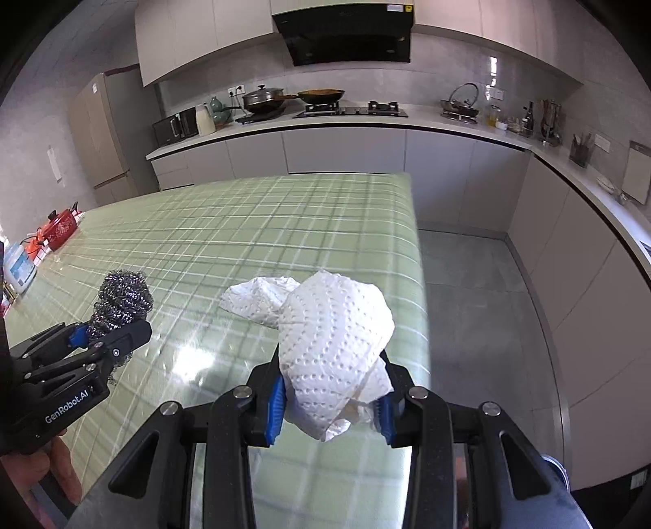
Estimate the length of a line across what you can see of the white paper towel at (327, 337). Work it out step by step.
Actual size ≈ 4.9 cm
Opposite edges: (279, 366), (386, 304)
Apparent size = sqrt((386 - 279)^2 + (366 - 304)^2) = 124 px
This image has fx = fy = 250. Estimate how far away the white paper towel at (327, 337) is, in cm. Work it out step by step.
Distance from the camera = focal length * actual size / apparent size = 250 * 4.9 / 124 = 9.9 cm
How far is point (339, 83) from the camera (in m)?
1.467
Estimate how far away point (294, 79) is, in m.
1.477
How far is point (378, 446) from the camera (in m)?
0.147
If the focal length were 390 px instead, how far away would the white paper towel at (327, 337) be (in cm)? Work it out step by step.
Distance from the camera = focal length * actual size / apparent size = 390 * 4.9 / 124 = 15.4 cm
